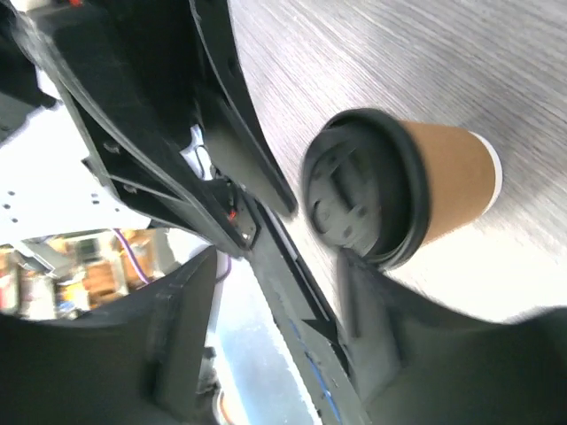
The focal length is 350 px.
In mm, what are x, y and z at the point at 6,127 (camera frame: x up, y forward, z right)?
(54, 219, -178)

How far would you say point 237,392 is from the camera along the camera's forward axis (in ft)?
2.556

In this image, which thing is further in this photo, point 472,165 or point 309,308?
point 309,308

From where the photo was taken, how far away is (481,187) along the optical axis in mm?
185

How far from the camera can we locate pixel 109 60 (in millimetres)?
125

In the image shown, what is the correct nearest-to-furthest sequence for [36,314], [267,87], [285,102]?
[285,102] < [267,87] < [36,314]

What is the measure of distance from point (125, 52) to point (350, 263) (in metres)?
0.116

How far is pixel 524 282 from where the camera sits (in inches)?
8.12

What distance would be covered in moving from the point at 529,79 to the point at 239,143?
161mm

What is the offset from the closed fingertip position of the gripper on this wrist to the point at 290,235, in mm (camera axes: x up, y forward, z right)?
(-14, 315, 10)

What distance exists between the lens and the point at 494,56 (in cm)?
20.0

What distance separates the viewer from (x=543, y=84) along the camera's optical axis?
0.182m

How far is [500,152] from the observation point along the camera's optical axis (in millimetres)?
206

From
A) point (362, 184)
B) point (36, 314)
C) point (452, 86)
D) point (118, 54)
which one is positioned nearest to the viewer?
point (118, 54)

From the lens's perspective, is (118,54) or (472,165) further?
(472,165)

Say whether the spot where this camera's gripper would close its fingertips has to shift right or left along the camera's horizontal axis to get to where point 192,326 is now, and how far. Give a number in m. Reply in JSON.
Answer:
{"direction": "left", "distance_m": 0.024}

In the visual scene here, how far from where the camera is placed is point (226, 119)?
6.71 inches

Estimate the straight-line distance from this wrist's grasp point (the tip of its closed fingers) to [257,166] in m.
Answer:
0.051

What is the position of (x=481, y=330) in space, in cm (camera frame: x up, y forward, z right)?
(-1.5, 4.3, 2.5)

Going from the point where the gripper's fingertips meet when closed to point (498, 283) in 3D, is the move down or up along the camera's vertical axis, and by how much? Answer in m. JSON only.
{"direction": "down", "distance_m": 0.028}

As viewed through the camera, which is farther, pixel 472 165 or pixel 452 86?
pixel 452 86

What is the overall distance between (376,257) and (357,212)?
0.023 m

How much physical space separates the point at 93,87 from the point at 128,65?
1.7cm

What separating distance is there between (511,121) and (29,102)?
286 mm

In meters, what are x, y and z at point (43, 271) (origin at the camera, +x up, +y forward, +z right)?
(-0.130, 0.755, -0.529)

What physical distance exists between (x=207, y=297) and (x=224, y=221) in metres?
0.053

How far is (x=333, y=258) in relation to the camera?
1.219 ft
